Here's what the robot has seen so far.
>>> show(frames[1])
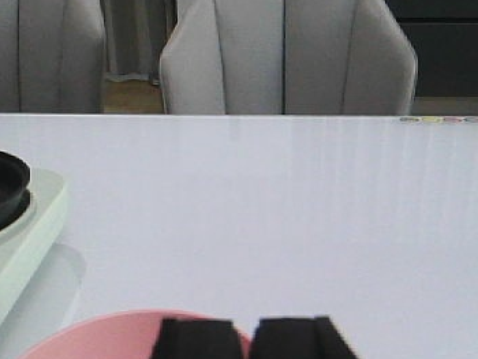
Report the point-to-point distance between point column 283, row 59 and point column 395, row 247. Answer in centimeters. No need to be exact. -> 84
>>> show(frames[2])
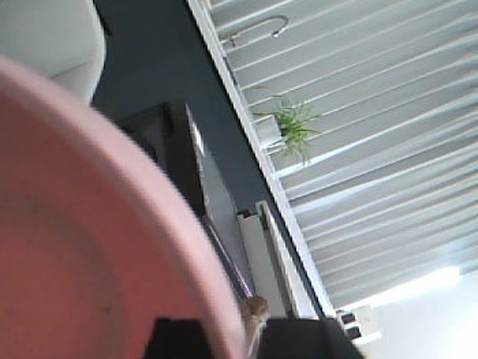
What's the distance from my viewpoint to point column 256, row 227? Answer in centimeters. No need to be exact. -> 251
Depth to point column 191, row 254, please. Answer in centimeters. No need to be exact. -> 10
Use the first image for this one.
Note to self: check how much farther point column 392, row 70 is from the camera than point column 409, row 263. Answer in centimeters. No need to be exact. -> 68
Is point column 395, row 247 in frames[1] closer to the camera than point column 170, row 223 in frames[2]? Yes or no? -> No.
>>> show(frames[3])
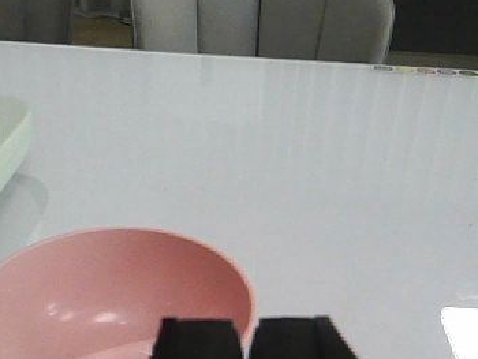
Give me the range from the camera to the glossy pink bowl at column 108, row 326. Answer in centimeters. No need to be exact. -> 36
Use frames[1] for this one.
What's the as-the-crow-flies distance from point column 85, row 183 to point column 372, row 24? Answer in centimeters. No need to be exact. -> 76
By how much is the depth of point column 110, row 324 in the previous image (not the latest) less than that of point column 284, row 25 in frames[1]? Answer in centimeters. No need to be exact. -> 122
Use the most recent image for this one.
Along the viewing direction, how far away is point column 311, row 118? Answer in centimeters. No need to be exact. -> 76
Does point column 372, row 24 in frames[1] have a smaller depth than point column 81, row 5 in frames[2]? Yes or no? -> No.
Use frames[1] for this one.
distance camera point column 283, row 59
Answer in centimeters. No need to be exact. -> 138
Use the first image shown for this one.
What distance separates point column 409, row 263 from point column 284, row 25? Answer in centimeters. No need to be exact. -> 90
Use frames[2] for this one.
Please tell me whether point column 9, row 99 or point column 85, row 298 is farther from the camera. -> point column 85, row 298
